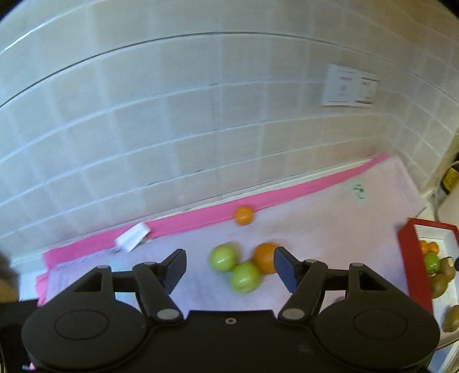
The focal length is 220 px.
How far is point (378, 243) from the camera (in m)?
0.38
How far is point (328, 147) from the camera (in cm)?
44.3
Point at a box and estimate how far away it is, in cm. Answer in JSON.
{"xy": [408, 258], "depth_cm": 33.3}
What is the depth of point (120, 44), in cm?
17.5
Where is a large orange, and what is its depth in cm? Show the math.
Position in the image: (264, 258)
Edge pixels: (262, 275), (266, 242)
Apparent size = sqrt((266 - 262)**2 + (275 - 242)**2) = 33 px
True size ~ 5.4 cm
Depth = focal length * true size / apparent size = 220 * 5.4 / 33 = 36.0 cm
